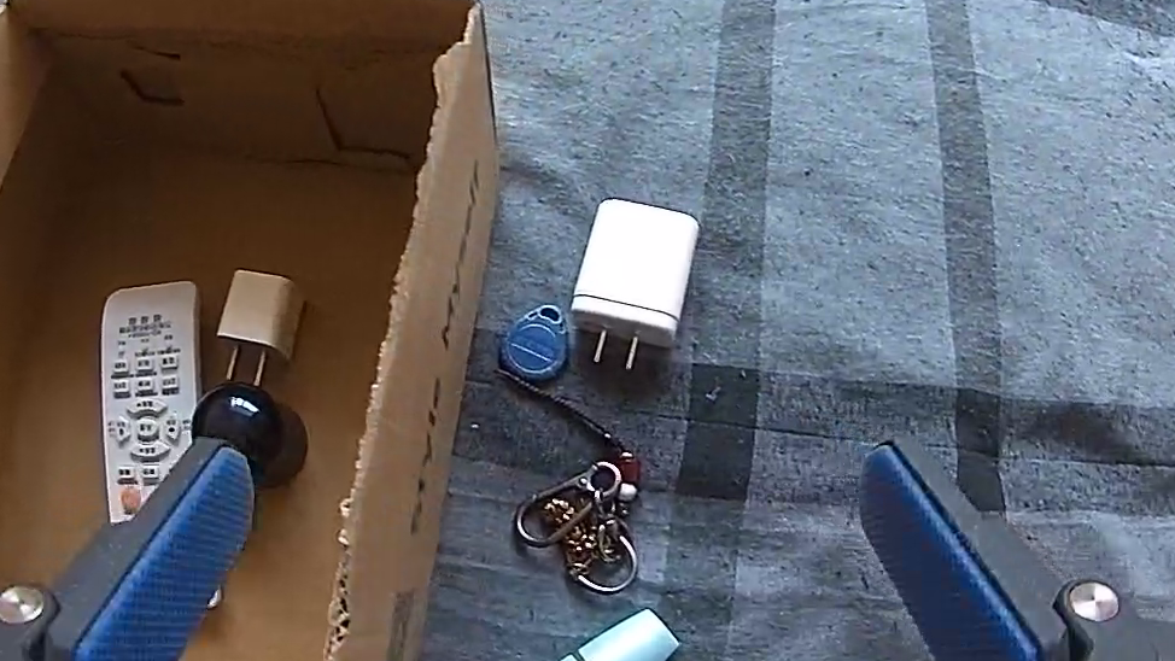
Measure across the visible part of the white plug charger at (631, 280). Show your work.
Actual size ≈ 5.3 cm
Opposite edges: (620, 334), (648, 205)
Apparent size = √((648 − 620)² + (334 − 205)²) = 132 px
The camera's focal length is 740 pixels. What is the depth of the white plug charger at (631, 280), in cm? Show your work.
Distance from the camera = focal length × actual size ÷ apparent size = 740 × 5.3 ÷ 132 = 29.7 cm
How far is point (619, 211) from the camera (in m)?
0.299
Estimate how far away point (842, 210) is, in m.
0.317
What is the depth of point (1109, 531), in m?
0.244
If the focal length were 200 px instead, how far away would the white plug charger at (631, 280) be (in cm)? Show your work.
Distance from the camera = focal length × actual size ÷ apparent size = 200 × 5.3 ÷ 132 = 8.0 cm
